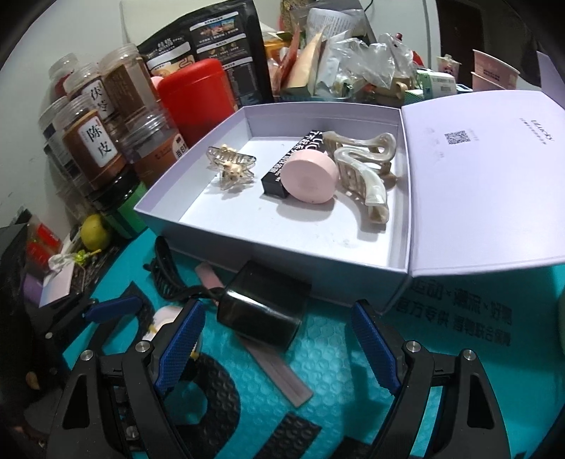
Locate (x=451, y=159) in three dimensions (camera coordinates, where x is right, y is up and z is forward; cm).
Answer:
(11.3, 5.4, 10.1)

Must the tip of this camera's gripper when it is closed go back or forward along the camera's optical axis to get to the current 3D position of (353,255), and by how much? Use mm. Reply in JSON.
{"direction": "forward", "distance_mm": 30}

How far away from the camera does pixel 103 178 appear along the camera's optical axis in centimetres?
18.8

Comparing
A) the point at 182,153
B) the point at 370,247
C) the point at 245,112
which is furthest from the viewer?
the point at 245,112

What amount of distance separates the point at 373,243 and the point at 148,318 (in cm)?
20.6

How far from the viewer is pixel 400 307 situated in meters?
0.128

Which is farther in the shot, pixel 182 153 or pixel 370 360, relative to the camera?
pixel 182 153

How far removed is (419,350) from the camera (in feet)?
0.212

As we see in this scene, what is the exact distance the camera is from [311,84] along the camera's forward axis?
0.943 ft

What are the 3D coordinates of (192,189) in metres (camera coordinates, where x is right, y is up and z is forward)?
(-0.100, 0.061, 0.236)

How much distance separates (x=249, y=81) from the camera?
0.972ft

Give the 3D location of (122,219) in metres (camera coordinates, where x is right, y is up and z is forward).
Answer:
(-0.190, 0.026, 0.214)

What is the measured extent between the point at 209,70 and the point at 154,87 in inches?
2.94

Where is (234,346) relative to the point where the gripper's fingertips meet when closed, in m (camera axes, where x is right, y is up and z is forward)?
(-0.032, -0.037, 0.008)

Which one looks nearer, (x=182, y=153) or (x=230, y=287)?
(x=230, y=287)

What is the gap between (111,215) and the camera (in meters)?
0.206

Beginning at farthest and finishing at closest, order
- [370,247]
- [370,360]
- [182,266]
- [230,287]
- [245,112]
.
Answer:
[245,112]
[182,266]
[370,247]
[230,287]
[370,360]

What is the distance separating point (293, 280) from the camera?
129 mm

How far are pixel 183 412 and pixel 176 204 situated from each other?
20.2 centimetres

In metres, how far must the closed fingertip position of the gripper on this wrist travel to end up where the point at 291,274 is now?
0.018

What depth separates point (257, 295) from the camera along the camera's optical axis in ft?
0.358

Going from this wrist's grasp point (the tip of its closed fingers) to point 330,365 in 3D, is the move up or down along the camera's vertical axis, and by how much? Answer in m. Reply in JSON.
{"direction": "down", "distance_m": 0.041}

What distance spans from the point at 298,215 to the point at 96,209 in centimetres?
29.2

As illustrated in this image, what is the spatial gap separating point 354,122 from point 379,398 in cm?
28.3

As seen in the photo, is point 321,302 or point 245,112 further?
point 245,112

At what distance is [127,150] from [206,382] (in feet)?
0.863

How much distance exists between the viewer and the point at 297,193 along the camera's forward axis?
0.637 feet
